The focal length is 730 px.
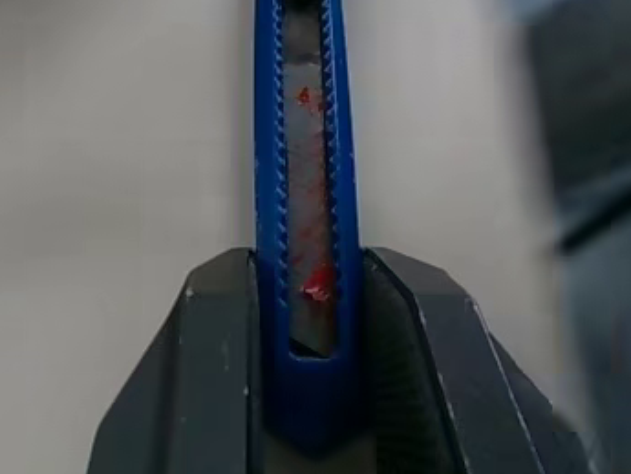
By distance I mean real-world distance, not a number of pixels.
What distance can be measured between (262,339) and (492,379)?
0.03 metres

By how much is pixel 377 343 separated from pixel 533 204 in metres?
0.04

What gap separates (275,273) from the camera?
9.4cm

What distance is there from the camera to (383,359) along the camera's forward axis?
0.266 ft

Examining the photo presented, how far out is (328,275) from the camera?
0.315 ft

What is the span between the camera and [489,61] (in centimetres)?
11.8

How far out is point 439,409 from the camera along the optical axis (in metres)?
0.07

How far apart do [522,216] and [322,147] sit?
29 mm

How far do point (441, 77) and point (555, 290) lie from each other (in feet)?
0.12

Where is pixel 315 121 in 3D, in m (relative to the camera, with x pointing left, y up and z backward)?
(0.000, 0.017, -0.108)

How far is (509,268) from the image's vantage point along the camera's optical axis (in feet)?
0.32

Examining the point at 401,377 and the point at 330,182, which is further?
the point at 330,182

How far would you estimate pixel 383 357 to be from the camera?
8.1 centimetres

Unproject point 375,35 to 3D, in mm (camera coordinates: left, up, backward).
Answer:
(-10, 33, -121)

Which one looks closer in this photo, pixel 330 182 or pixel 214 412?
pixel 214 412

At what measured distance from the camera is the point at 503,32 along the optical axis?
0.12 m

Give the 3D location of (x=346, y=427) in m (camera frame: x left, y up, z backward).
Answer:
(-0.004, -0.022, -0.086)

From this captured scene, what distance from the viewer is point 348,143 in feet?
0.34
